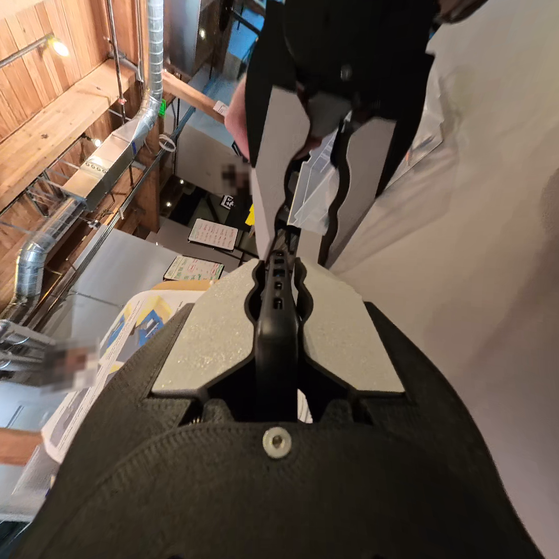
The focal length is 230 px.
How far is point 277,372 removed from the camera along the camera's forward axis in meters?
0.065

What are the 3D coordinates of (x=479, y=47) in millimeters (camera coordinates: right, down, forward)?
(271, -313, 317)

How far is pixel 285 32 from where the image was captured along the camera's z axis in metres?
0.111

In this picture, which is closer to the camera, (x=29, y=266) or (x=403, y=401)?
(x=403, y=401)

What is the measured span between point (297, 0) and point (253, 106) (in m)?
0.046

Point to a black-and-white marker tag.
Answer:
[228, 201]

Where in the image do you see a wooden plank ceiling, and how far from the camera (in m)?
(60, 100), 2.912 m

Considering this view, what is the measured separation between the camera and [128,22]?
3169 millimetres

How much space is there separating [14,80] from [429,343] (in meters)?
4.119

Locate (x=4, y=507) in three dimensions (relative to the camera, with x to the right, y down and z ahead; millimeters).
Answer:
(-2876, 2377, 2450)

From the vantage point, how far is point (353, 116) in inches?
5.45

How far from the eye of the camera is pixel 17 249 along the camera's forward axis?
3209mm

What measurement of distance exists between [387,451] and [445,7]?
0.814ft

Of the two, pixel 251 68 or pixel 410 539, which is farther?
pixel 251 68

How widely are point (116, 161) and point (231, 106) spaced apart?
4013 millimetres

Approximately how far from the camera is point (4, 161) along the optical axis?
2417 mm

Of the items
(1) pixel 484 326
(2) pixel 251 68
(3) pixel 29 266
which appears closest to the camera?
(2) pixel 251 68

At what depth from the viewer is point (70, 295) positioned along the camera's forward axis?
3.795 meters

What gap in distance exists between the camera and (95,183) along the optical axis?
293.5 centimetres
